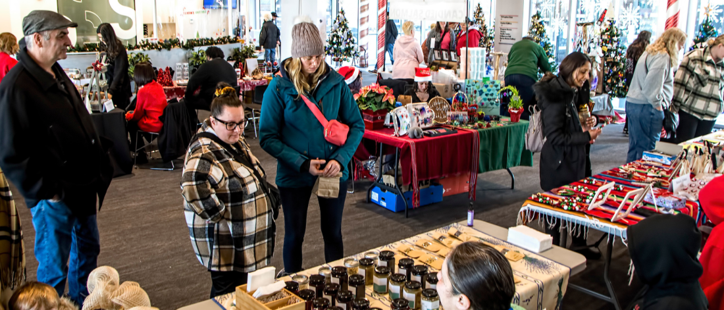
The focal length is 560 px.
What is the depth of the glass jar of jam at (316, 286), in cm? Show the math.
Opposite edges: (316, 274), (316, 297)
Actual size ≈ 7.7 cm
Size in pixels = 297 − 274 = 23 px
Depth = focal length × actual size / size in pixels = 560 × 7.7 / 23 = 187.5 cm
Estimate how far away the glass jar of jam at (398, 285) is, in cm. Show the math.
Opposite edges: (397, 273), (397, 298)
Actual size ≈ 8.4 cm
Size in pixels = 298 − 273 = 25 px
Depth = focal length × actual size / size in pixels = 560 × 8.4 / 25 = 188.2 cm
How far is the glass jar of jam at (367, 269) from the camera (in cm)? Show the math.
Opposite edges: (366, 257), (366, 285)
Actual size ≈ 10.1 cm
Size in pixels = 285 − 257 = 28 px
Depth = focal length × actual size / size in pixels = 560 × 10.1 / 28 = 202.0 cm
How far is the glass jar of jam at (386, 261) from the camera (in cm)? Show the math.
Opposite edges: (391, 250), (391, 274)
Actual size ≈ 8.6 cm
Size in pixels = 274 − 250 = 24 px
Depth = focal length × actual size / size in pixels = 560 × 8.6 / 24 = 200.7 cm
